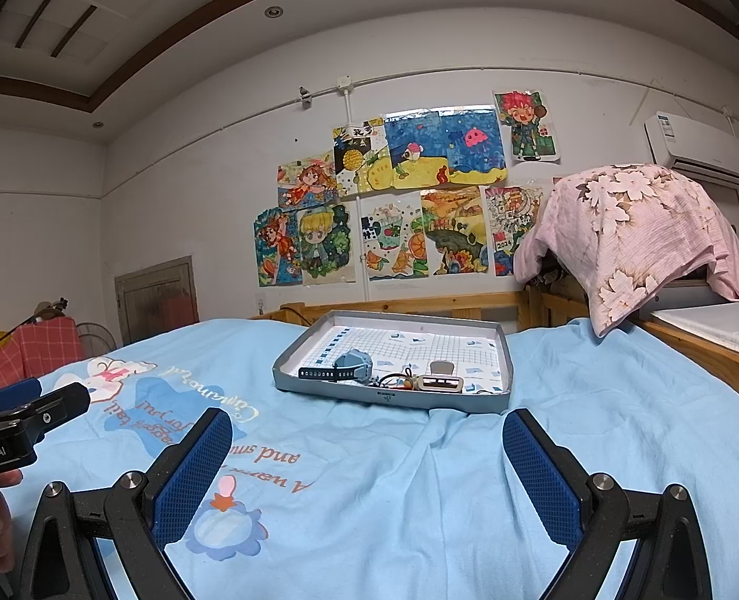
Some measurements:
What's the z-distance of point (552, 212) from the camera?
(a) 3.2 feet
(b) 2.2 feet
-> (b) 2.2 feet
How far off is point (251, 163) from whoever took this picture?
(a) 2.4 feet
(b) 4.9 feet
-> (b) 4.9 feet
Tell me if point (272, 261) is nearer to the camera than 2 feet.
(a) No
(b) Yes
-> (a) No
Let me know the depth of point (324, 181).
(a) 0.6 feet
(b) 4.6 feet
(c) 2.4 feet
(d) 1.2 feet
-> (b) 4.6 feet
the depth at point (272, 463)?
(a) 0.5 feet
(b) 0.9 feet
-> (b) 0.9 feet
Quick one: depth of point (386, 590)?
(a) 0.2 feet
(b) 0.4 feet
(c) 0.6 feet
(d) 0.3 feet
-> (b) 0.4 feet
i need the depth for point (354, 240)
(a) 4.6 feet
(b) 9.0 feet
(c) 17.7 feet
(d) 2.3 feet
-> (a) 4.6 feet
